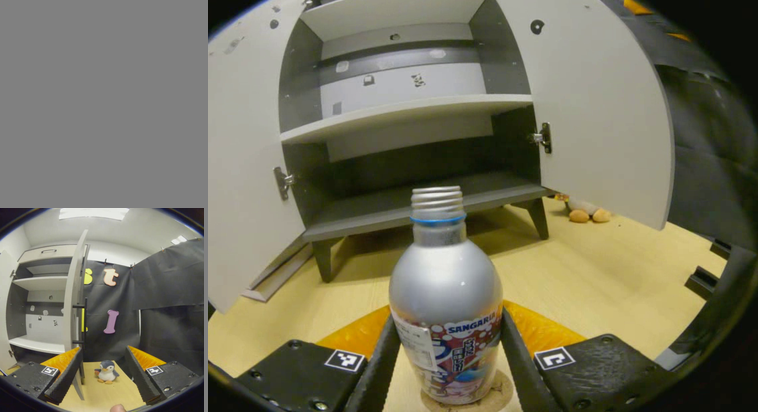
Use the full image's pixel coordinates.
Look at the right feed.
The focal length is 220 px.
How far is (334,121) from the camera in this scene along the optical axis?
234mm

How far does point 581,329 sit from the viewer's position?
207mm

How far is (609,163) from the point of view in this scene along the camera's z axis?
0.231 meters

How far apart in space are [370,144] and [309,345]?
0.521m

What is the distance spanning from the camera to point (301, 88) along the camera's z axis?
0.272 m

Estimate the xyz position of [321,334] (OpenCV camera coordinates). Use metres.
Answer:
(-0.224, 0.217, 0.189)

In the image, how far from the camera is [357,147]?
1.484 feet

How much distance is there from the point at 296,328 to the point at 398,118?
1.519ft

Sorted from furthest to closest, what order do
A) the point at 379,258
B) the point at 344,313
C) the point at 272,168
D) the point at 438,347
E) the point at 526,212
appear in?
the point at 526,212 > the point at 379,258 > the point at 344,313 > the point at 272,168 > the point at 438,347

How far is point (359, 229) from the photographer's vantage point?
281 mm

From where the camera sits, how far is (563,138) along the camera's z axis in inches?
11.85

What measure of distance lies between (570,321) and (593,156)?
24.7 cm

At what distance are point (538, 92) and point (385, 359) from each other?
422 mm

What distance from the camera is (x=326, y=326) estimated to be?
8.15 inches

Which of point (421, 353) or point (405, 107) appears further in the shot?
point (405, 107)

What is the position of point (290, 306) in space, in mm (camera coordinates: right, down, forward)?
(-343, 213, 227)

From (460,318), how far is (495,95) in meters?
0.350

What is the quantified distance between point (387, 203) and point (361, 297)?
201 mm

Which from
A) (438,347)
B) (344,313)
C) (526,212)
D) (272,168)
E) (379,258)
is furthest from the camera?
(526,212)

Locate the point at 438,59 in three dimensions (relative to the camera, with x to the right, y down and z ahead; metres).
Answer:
(-0.109, -0.491, 0.478)

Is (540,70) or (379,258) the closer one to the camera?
(540,70)

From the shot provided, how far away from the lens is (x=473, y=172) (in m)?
0.551

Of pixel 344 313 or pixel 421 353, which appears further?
pixel 344 313
